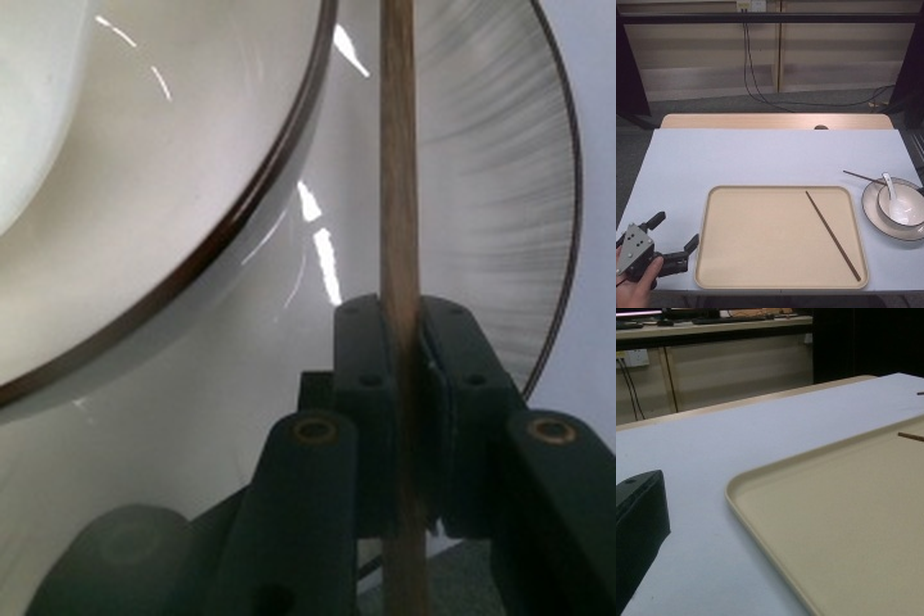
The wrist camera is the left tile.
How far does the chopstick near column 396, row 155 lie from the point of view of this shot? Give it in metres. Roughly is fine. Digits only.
0.10
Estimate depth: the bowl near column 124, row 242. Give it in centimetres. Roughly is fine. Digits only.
12
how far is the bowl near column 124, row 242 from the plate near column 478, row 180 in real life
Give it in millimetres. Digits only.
83
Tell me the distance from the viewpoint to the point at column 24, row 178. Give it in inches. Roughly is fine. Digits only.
4
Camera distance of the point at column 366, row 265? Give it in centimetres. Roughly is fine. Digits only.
12
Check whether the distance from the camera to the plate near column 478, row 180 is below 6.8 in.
Yes.
